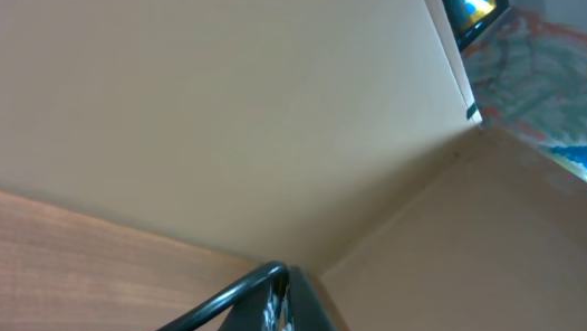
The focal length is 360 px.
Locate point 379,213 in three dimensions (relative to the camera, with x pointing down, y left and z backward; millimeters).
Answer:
(157, -286, -1220)

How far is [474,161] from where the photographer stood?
3.838ft

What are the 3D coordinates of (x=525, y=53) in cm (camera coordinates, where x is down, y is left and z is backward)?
(-77.9, -160.6, -251.1)

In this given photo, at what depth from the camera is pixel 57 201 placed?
0.626 meters

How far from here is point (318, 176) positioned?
36.75 inches

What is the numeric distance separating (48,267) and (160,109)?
29.4 cm

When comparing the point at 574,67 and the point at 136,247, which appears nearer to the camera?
the point at 136,247

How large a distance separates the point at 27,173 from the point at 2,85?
16.0 cm

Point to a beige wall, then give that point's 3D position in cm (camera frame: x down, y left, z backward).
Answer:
[204, 85], at (-13.8, 15.4, -61.7)

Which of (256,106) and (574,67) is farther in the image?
(574,67)

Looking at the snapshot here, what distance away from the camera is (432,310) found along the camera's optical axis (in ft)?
3.550

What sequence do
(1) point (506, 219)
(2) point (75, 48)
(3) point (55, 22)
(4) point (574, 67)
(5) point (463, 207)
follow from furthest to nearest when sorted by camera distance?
(4) point (574, 67) → (5) point (463, 207) → (1) point (506, 219) → (2) point (75, 48) → (3) point (55, 22)

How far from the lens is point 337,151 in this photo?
906 mm

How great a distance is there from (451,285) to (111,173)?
3.160 feet

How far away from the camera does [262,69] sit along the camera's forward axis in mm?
652

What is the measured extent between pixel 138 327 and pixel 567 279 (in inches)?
39.68

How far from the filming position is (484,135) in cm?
117.8

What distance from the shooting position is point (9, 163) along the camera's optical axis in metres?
0.545
